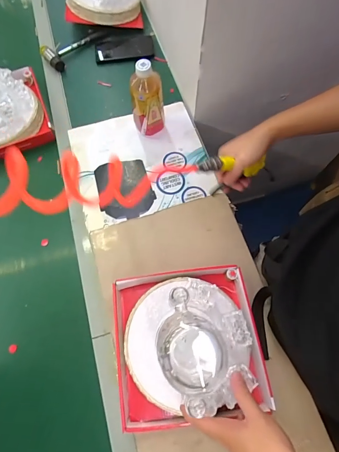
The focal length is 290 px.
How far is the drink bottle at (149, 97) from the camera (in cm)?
64.6
